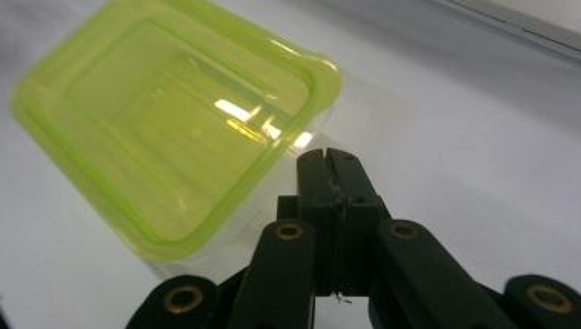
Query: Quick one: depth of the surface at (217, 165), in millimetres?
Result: Approximately 196mm
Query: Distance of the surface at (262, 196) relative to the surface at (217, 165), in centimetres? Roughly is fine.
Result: Approximately 3cm
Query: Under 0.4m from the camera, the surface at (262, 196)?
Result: Yes
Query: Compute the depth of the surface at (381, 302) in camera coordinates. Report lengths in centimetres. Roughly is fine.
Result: Approximately 7cm
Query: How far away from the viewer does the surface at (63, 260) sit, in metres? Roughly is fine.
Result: Approximately 0.19m
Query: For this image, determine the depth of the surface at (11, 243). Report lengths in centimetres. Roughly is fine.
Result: Approximately 20cm
